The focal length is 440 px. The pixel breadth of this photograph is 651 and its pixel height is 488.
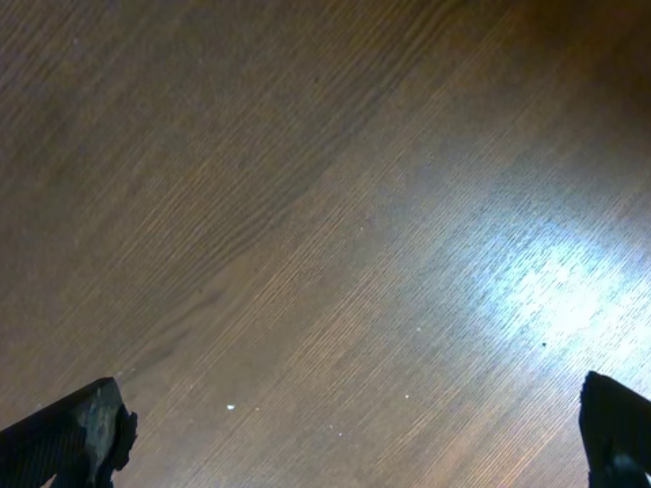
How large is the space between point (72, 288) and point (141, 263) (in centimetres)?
4.9

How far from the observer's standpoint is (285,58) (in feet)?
0.956

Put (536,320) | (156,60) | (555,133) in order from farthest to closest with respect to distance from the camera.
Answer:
1. (536,320)
2. (555,133)
3. (156,60)

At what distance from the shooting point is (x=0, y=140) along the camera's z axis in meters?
0.282

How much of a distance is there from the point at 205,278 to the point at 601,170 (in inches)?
11.92

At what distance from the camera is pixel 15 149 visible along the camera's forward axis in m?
0.284

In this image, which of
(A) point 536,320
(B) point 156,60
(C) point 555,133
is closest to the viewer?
(B) point 156,60

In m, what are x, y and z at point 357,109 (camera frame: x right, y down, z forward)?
(0.022, -0.092, 0.301)

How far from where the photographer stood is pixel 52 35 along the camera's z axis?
27.6 centimetres

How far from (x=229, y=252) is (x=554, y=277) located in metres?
0.245

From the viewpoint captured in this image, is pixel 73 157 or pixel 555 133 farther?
pixel 555 133

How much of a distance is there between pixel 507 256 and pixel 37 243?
0.331 meters

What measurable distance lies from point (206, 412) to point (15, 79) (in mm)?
256

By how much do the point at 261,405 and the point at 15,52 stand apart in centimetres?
28.5

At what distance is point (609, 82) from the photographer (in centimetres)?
31.5

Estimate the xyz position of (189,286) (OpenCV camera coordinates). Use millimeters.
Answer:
(-95, 30, 309)

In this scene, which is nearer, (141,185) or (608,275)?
(141,185)

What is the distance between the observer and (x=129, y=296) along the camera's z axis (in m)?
0.306

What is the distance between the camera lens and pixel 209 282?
0.310 metres

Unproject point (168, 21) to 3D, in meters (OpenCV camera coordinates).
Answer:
(-0.100, -0.143, 0.281)

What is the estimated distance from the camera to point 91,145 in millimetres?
288

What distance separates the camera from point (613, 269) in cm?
33.9
